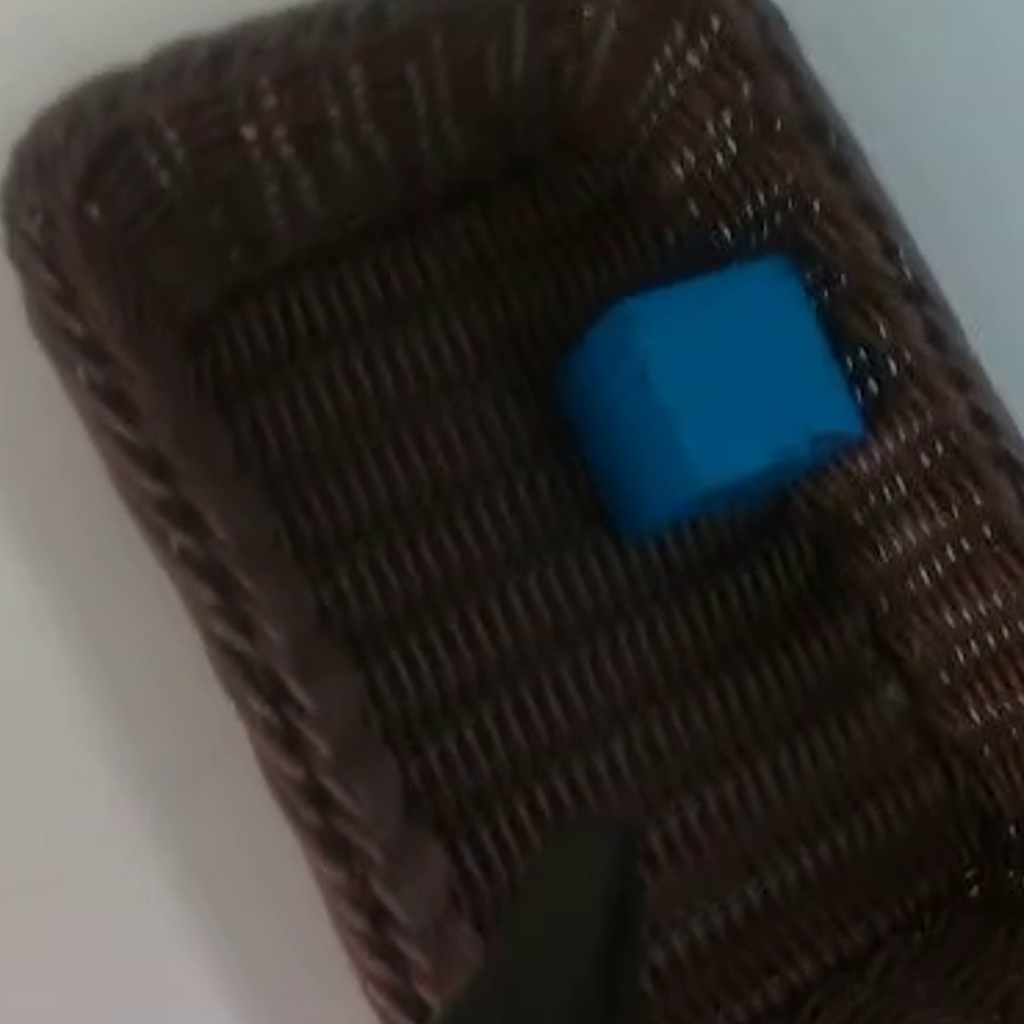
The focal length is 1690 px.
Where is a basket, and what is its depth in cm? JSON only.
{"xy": [112, 377], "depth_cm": 36.3}
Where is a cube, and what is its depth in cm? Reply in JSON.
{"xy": [704, 397], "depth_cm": 39.5}
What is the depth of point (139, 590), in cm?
42.0
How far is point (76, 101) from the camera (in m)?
0.381
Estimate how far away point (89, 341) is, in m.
0.364
